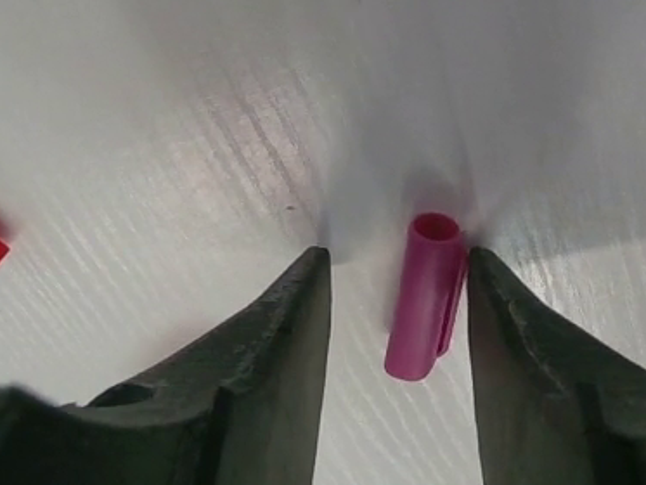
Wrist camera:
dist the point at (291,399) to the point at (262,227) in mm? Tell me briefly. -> approx 58 mm
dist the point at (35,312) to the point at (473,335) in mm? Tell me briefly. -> approx 114 mm
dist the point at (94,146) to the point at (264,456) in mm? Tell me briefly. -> approx 88 mm
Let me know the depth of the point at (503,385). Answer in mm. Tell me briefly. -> 93 mm, roughly.
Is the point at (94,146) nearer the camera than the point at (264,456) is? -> no
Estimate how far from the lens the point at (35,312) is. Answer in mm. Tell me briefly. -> About 183 mm from the camera.
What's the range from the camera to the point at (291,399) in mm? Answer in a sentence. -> The camera is 102 mm from the point at (291,399).
